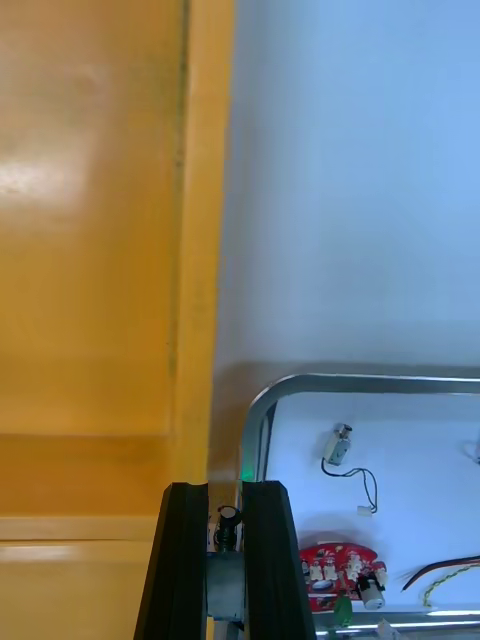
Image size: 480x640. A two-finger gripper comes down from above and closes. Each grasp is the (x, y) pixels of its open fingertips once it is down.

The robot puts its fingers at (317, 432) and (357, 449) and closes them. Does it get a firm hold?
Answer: Yes

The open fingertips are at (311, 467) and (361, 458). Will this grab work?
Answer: No

